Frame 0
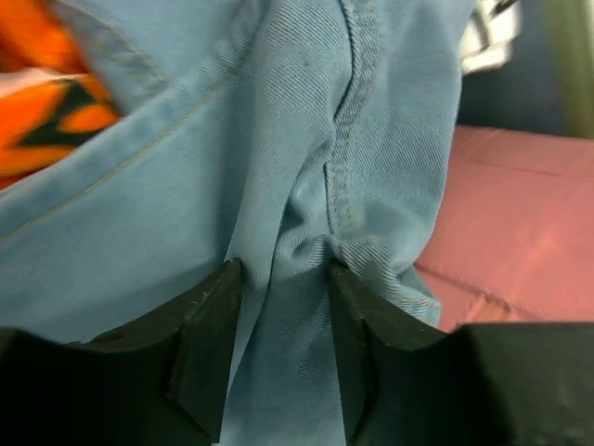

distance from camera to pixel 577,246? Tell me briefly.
151mm, roughly.
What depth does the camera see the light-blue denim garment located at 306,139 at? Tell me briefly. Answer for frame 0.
Its depth is about 126mm.
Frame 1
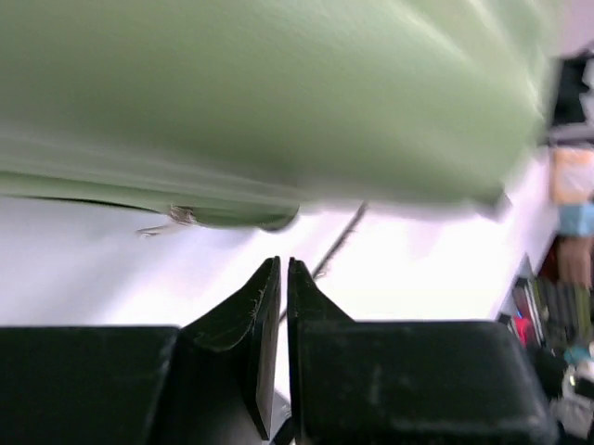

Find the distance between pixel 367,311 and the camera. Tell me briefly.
About 468mm from the camera.
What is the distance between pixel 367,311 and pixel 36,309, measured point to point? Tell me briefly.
I get 353mm.
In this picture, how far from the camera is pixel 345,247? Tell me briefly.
Close to 426mm.
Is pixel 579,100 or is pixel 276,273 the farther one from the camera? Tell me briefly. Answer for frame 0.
Pixel 579,100, by depth.
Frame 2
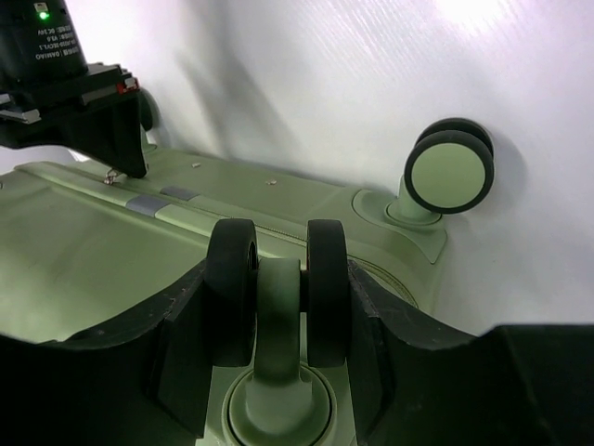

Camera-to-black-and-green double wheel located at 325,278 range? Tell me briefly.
Close to 110mm.
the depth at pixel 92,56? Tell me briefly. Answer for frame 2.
424mm.
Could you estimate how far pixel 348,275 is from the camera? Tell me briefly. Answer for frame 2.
123mm from the camera.
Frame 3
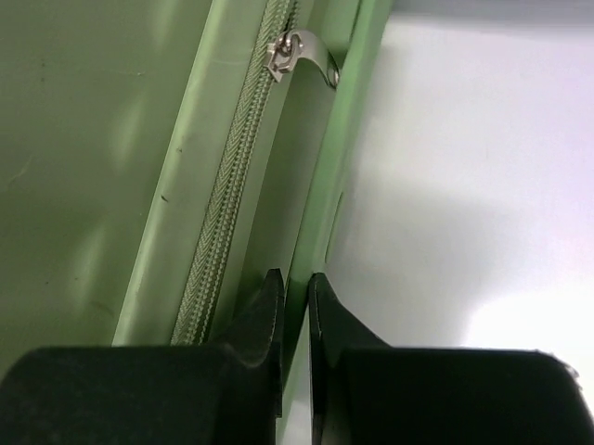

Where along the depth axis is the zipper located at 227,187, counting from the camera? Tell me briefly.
Roughly 127mm from the viewpoint.
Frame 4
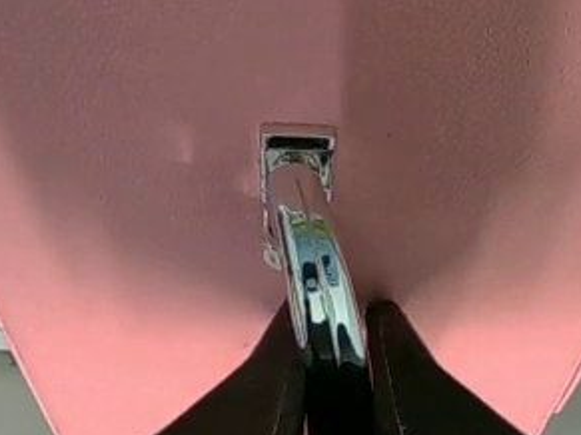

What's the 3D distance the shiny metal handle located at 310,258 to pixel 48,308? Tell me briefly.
Approximately 63mm.
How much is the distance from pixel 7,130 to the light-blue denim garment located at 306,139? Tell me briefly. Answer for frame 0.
Close to 94mm.
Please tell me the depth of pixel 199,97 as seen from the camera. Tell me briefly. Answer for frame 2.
Close to 366mm.
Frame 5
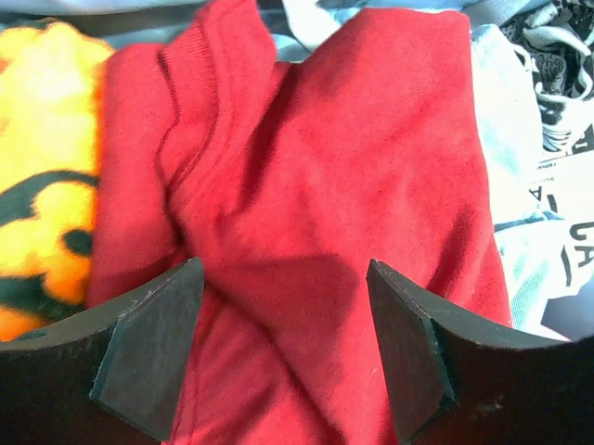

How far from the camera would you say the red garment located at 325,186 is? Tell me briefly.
About 152mm from the camera.
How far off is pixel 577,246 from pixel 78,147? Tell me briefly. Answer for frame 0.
About 197mm.
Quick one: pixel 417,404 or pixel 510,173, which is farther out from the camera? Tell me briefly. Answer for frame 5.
Farther: pixel 510,173
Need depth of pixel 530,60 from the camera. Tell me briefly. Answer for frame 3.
Close to 204mm.
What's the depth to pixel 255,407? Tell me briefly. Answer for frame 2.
119mm.
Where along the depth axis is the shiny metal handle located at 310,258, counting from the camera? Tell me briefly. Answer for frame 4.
Roughly 112mm.
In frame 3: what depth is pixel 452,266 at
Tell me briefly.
That's 201mm.
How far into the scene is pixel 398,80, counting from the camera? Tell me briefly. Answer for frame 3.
The camera is 229mm from pixel 398,80.
